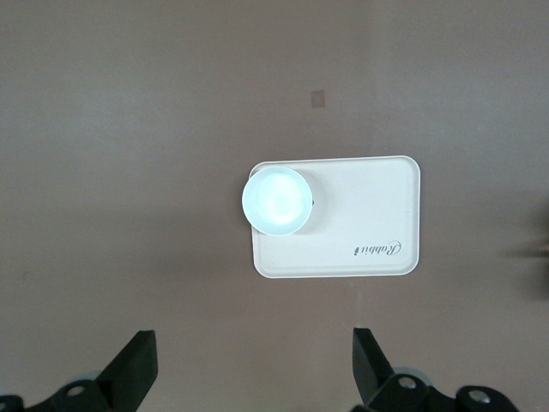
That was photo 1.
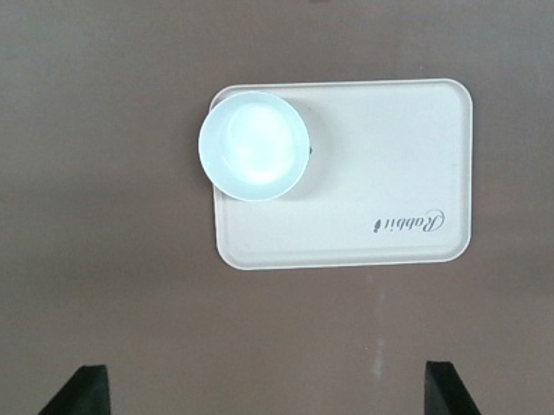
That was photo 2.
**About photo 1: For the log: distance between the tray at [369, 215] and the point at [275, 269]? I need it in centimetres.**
20.2 centimeters

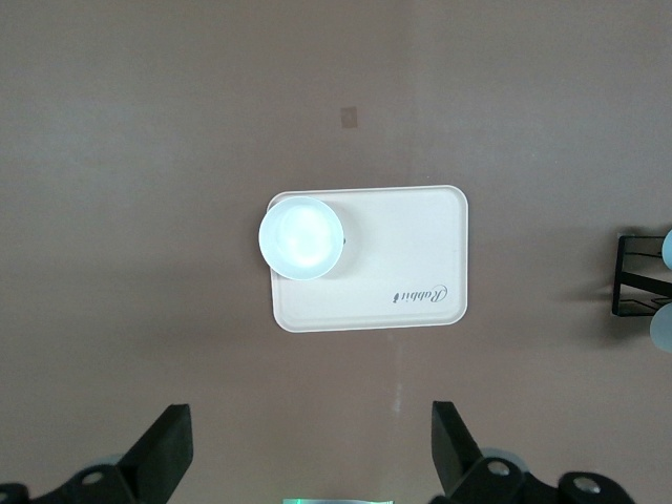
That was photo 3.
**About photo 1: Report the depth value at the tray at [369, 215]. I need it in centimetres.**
60.9 centimeters

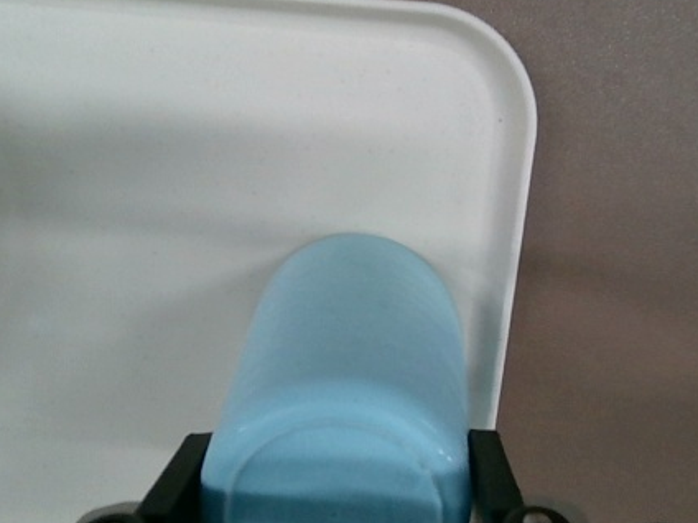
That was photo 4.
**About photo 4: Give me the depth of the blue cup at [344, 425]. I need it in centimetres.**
12.8 centimeters

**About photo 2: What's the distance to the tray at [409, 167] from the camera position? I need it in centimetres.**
62.8 centimeters

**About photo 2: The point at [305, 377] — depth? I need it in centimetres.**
69.0 centimeters

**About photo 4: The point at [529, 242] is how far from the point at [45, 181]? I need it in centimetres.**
15.1 centimeters

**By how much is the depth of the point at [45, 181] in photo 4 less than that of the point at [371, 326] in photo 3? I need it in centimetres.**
45.2 centimeters

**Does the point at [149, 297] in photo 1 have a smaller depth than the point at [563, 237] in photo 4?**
no

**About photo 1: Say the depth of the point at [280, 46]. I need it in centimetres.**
57.5 centimeters

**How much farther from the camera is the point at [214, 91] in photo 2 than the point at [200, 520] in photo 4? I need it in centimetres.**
47.2 centimeters

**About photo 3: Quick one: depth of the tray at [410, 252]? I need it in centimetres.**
63.5 centimeters

